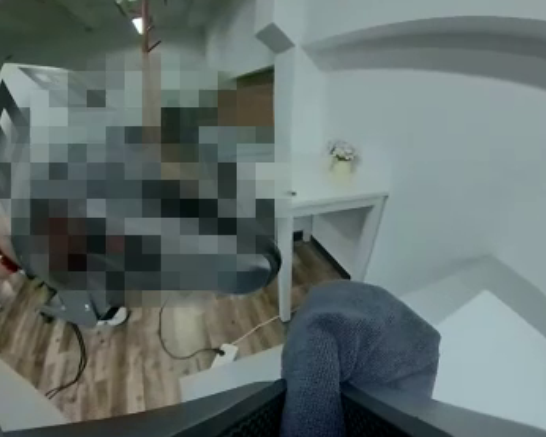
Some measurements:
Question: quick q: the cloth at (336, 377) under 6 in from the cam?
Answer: Yes

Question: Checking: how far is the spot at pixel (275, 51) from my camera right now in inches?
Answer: 67.7

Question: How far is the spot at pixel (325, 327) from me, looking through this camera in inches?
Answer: 3.9

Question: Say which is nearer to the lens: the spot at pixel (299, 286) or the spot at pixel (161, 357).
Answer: spot at pixel (161, 357)

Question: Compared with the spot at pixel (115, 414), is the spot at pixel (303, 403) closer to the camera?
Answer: Yes

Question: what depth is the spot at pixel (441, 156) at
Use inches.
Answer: 32.5

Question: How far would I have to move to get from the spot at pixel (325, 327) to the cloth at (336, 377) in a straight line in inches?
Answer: 0.9

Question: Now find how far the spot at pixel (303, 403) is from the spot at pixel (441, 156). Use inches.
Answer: 41.4

